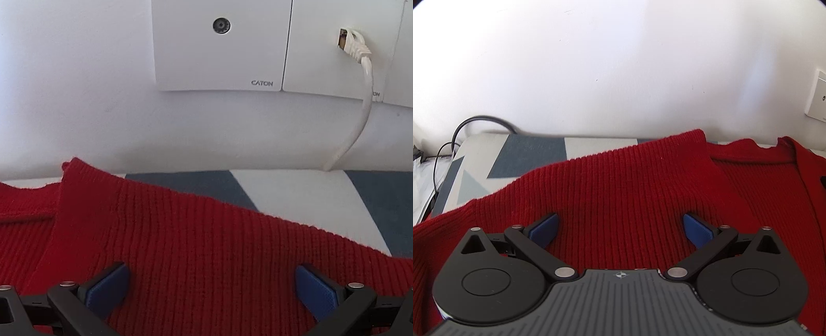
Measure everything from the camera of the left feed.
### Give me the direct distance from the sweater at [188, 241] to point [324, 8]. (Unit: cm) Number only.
16.4

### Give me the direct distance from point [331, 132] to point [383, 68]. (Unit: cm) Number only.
6.8

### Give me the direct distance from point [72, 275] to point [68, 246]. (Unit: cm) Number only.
1.6

